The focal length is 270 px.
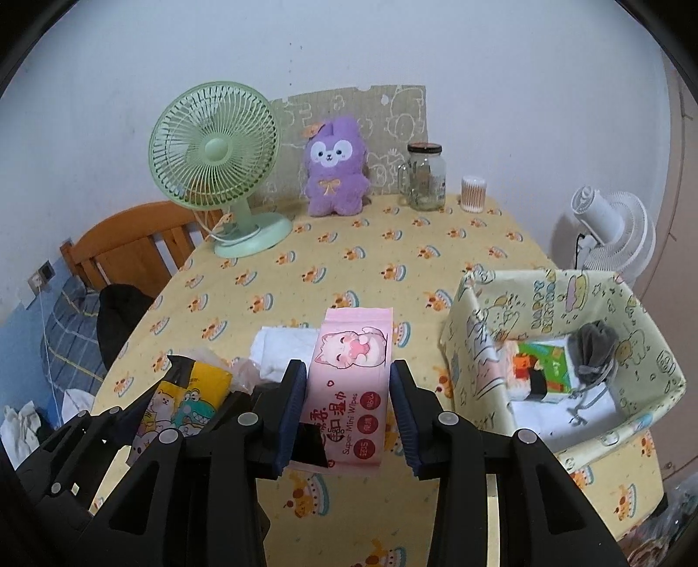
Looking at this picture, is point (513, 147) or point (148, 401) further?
point (513, 147)

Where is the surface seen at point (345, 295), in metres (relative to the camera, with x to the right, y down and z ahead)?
(-0.001, -0.007, 0.350)

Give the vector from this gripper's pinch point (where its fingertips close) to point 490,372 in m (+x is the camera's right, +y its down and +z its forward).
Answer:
(0.079, 0.004, 0.002)

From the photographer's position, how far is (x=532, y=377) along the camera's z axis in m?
0.184

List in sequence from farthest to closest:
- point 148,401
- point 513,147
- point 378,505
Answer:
point 513,147
point 378,505
point 148,401

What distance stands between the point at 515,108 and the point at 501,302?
1.959ft

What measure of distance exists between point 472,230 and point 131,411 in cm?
52.2

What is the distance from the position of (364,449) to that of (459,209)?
0.558m

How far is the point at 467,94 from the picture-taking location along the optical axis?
438mm

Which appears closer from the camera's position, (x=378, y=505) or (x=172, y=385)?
(x=172, y=385)

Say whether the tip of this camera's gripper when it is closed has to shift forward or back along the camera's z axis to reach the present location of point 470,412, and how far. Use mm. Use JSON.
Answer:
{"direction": "forward", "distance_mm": 31}

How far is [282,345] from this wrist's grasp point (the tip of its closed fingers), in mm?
132

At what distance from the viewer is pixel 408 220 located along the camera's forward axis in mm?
499

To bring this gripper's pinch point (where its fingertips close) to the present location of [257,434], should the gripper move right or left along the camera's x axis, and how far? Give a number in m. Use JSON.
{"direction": "left", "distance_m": 0.028}

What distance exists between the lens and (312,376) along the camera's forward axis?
120 mm

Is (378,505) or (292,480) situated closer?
(378,505)

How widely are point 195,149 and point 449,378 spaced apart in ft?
1.448

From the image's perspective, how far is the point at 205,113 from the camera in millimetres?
282

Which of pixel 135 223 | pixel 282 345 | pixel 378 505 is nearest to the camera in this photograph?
pixel 378 505

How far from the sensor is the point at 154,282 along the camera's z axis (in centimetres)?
79.9

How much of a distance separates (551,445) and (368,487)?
6.32 inches

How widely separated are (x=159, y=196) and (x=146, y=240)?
17.0cm

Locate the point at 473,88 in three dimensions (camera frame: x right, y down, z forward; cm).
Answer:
(29.4, -49.1, 42.6)

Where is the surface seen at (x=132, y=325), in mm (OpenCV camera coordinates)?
(-658, 77, 631)

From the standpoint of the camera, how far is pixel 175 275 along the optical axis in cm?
46.4

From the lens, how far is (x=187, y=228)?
68.9 cm

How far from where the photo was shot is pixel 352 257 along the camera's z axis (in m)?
0.418
